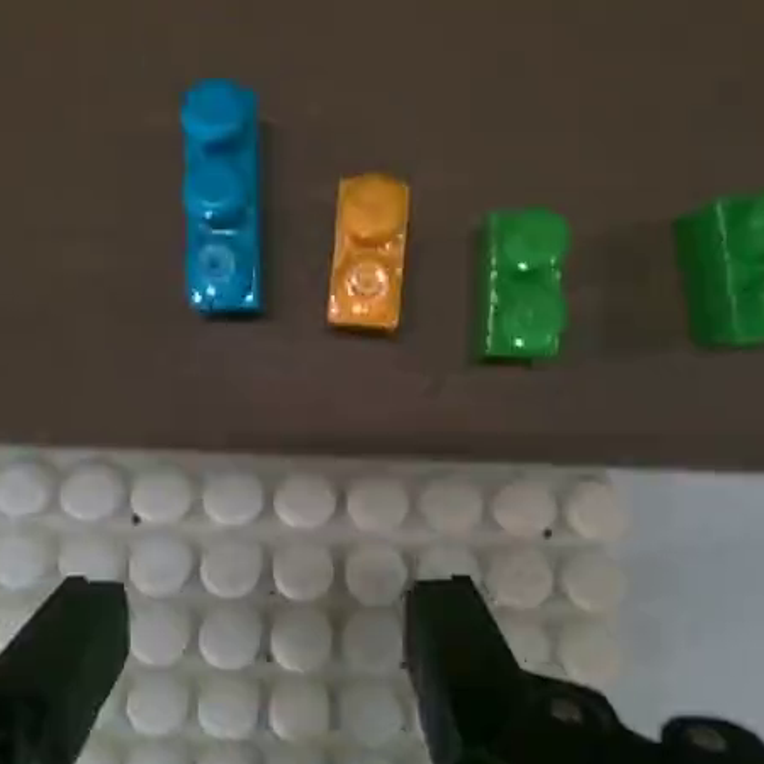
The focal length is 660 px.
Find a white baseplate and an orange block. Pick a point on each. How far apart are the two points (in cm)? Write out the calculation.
White baseplate: pixel (274, 549), depth ≈ 28.8 cm
Orange block: pixel (369, 253), depth ≈ 27.2 cm
Offset across the image ≈ 13.3 cm
Depth offset = 28.8 - 27.2 = 1.6 cm
Distance = √(offset across the image² + depth offset²) = √(13.3² + 1.6²) = 13.4 cm
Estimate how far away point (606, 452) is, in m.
0.314
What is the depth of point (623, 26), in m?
0.311
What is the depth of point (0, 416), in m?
0.324
